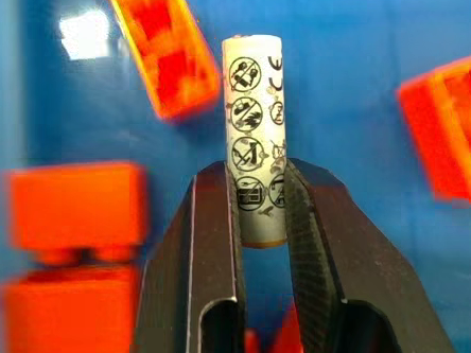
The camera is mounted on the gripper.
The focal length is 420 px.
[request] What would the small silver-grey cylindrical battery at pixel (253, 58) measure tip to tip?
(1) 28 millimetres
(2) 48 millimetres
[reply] (2) 48 millimetres
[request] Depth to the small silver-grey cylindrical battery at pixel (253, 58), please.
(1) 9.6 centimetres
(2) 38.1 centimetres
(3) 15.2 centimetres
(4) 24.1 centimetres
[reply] (1) 9.6 centimetres
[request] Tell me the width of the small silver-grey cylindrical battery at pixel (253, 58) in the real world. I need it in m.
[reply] 0.013 metres.
